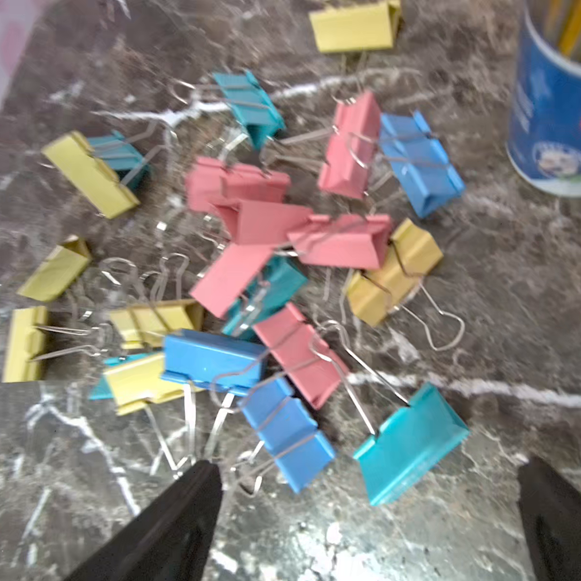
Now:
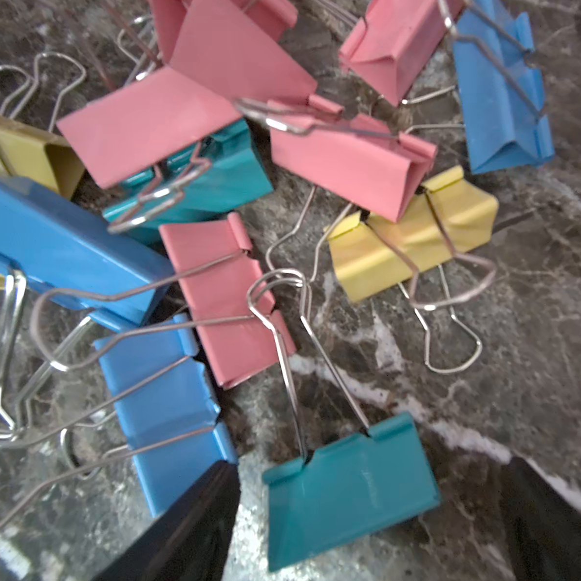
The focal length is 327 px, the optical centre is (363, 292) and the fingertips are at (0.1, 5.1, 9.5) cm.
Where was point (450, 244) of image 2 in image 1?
[405, 273]
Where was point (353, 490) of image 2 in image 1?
[407, 440]
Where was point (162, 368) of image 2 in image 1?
[276, 406]
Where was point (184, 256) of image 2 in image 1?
[270, 337]
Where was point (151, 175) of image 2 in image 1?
[239, 300]
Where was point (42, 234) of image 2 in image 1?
[199, 354]
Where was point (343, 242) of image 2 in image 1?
[353, 294]
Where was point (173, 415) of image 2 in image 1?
[291, 432]
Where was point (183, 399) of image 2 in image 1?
[294, 422]
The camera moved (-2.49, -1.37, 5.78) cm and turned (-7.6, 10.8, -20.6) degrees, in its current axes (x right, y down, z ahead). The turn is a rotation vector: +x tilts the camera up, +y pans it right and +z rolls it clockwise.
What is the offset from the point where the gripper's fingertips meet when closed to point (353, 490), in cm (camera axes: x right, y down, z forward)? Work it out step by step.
In image 1: (407, 440)
Lens distortion: small
Without the rotation = (407, 440) rotated by (7.6, -10.8, 20.6) degrees = (301, 387)
Shift in y = 387 - 490 = -103 px
Pixels from centre = 387 - 292 = 95 px
Depth = (focal length * move down - pixels from centre * move ahead) / shift = (327 * (-1.37) - 95 * 5.78) / (-103) = (-447.99 - 549.1) / (-103) = -997.09 / (-103) = 9.7 cm
Right of the camera ≈ -0.3 cm
Down from the camera ≈ 5.5 cm
From the fingertips = (right, down, depth) - fingertips = (-0.3, 5.5, 9.7) - (0.1, 5.1, 9.5) = (-0.4, 0.4, 0.2) cm
Is that point where the fingertips would close? yes
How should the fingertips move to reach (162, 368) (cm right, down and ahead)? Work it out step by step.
In image 1: (276, 406)
Lens distortion: small, but non-square pixels can throw off triangulation
Depth by eye ≈ 10.6 cm
Right of the camera ≈ -6.5 cm
Down from the camera ≈ 2.3 cm
From the fingertips = (right, down, depth) - fingertips = (-6.5, 2.3, 10.6) - (0.1, 5.1, 9.5) = (-6.6, -2.8, 1.1) cm
Is that point where the fingertips would close? no
